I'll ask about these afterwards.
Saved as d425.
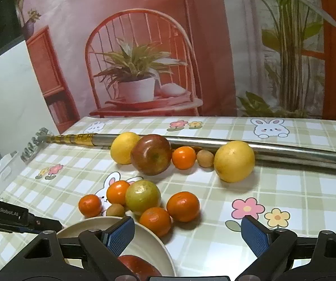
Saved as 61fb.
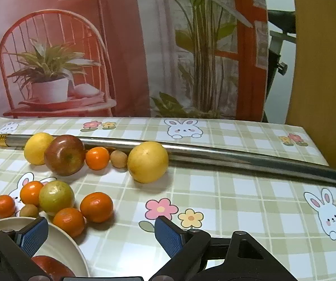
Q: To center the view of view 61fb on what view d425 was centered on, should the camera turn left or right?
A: Left.
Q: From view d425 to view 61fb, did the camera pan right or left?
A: Right.
